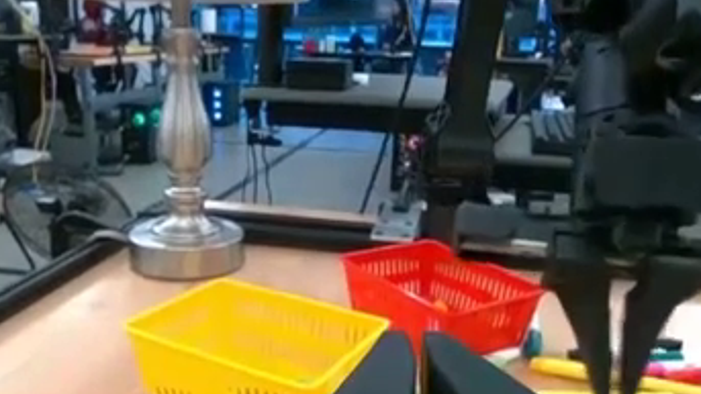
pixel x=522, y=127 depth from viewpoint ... 1295mm
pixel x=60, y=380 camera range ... 481mm
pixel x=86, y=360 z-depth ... 514mm
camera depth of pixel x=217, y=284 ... 528mm
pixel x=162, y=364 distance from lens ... 431mm
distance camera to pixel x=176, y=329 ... 488mm
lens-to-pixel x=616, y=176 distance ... 306mm
